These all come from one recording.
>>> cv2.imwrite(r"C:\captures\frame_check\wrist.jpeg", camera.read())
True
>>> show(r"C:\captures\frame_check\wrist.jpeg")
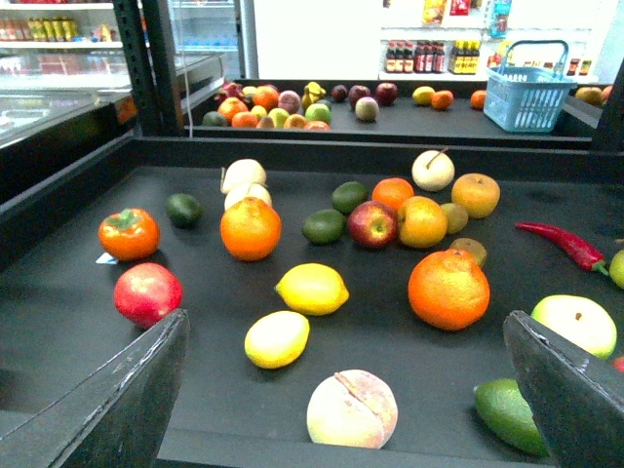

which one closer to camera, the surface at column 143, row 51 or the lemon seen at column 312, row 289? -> The lemon seen at column 312, row 289.
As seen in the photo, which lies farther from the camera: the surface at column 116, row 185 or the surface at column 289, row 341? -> The surface at column 116, row 185.
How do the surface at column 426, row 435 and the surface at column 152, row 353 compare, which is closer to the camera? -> The surface at column 152, row 353.
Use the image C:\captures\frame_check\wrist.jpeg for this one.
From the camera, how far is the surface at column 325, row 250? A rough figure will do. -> 0.68 m.
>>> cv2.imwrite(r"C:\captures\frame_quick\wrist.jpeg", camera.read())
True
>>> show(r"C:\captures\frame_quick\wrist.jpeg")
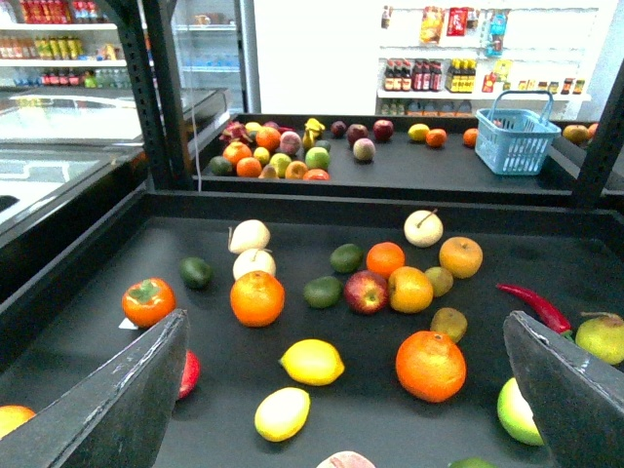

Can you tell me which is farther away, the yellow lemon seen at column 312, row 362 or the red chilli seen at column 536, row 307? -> The red chilli.
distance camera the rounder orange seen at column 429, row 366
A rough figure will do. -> 0.53 m.
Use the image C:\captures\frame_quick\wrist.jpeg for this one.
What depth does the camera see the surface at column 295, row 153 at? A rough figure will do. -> 1.44 m.
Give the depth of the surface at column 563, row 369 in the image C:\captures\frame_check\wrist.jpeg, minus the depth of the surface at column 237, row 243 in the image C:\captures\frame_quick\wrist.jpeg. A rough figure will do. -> -0.79 m.
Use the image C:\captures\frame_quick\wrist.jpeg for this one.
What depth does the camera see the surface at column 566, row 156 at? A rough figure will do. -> 1.29 m.
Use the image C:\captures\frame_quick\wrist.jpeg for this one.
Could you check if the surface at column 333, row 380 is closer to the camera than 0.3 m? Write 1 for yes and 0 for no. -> 0
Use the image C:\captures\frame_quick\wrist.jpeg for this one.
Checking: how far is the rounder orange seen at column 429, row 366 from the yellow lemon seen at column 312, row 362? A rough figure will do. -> 0.17 m.
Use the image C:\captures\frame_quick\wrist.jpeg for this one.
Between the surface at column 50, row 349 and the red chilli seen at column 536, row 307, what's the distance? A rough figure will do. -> 0.86 m.
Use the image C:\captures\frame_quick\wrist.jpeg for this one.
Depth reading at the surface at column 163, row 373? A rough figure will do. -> 0.09 m.
